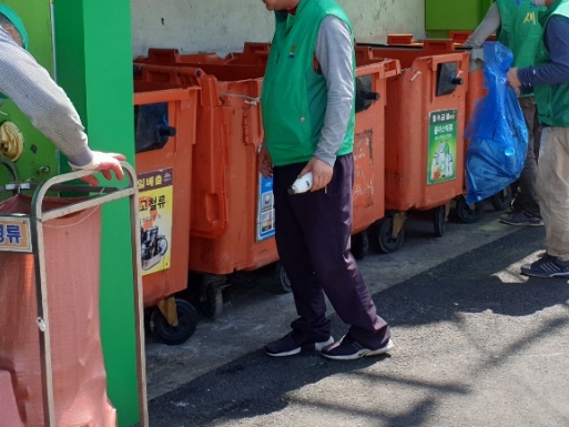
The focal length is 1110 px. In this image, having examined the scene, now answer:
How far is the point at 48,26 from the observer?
3.95 meters

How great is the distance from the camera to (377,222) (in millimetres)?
6945

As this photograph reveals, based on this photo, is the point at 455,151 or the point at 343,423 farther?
the point at 455,151

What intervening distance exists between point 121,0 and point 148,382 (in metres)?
1.75

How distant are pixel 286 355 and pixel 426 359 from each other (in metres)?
0.64

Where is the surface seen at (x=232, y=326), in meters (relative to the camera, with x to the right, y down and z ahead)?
(-0.26, 0.57, 5.67)

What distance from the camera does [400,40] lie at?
304 inches

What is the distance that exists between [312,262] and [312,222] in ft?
0.72

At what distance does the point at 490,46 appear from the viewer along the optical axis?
705cm

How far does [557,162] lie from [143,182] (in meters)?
2.43

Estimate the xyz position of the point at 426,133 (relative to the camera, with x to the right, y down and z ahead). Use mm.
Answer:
(898, -505, 6953)

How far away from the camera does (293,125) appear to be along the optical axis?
15.5 feet

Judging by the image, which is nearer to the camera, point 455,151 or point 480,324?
point 480,324

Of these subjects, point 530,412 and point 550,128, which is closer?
point 530,412

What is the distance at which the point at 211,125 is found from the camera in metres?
5.41

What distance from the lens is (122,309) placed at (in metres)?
4.21

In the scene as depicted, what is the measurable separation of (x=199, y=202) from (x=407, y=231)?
2420 mm

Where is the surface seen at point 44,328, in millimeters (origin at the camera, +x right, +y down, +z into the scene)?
(-732, 352, 3477)

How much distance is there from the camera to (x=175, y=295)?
226 inches

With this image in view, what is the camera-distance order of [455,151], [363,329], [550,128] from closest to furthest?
[363,329] → [550,128] → [455,151]

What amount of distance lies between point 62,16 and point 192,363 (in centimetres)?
186

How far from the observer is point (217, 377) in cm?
496

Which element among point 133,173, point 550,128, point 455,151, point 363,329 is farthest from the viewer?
point 455,151
